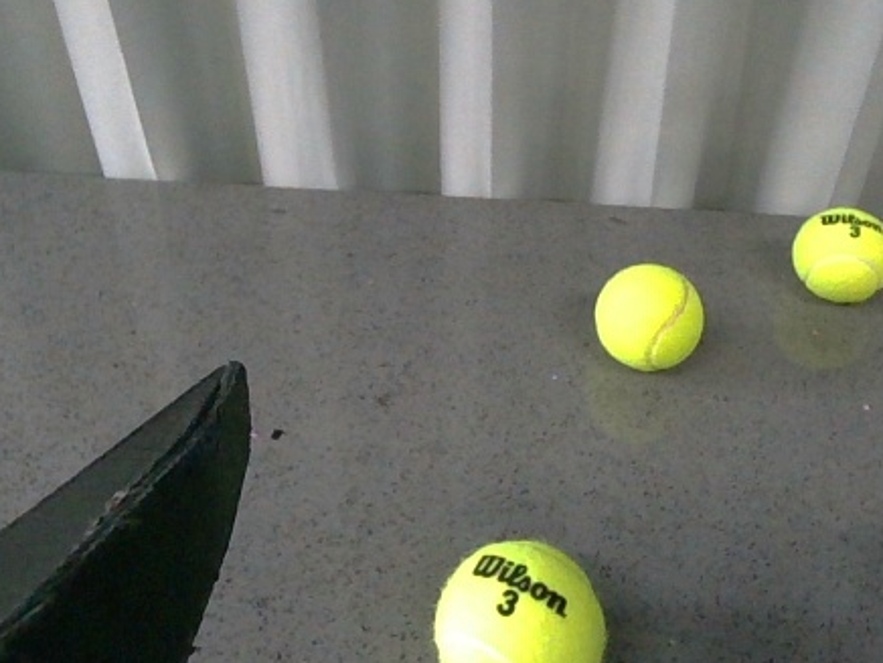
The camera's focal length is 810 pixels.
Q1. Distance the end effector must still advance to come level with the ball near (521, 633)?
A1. 10.6 centimetres

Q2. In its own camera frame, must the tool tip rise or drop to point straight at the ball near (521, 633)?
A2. down

